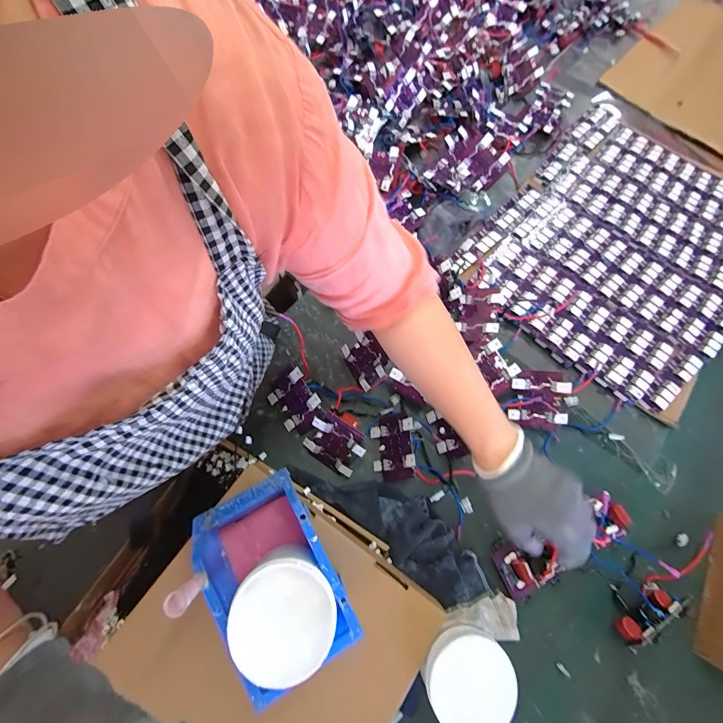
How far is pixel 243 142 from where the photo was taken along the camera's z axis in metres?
0.179

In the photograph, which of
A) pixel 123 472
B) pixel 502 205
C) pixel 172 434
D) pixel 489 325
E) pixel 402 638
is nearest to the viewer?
pixel 123 472

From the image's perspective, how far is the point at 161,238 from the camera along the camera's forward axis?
0.182m

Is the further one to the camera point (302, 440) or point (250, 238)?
point (302, 440)

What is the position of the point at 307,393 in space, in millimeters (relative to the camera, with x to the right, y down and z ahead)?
(-85, 50, 553)

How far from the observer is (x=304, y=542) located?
1.390 feet

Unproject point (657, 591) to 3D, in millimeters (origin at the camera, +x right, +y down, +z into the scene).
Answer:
(411, 320, 494)

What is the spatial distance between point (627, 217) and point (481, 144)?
355mm

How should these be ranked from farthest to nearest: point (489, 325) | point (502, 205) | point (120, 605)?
point (502, 205) → point (489, 325) → point (120, 605)

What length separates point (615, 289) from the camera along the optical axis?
2.308 ft

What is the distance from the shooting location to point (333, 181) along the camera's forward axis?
0.752 ft

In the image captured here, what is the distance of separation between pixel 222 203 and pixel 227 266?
45 mm

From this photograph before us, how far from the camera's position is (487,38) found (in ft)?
3.084

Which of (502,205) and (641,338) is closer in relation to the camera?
(641,338)

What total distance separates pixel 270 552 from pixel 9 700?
0.238m

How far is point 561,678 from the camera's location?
1.566ft

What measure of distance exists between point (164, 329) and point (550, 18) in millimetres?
1382

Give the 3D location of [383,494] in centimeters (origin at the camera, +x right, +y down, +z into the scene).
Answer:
(3.4, 20.3, 54.0)

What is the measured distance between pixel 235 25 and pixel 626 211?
0.900m

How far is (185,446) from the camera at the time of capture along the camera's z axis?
318 mm

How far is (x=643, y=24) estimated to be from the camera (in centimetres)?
101.4

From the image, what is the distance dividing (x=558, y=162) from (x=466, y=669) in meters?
0.967

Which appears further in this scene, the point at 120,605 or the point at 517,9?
the point at 517,9
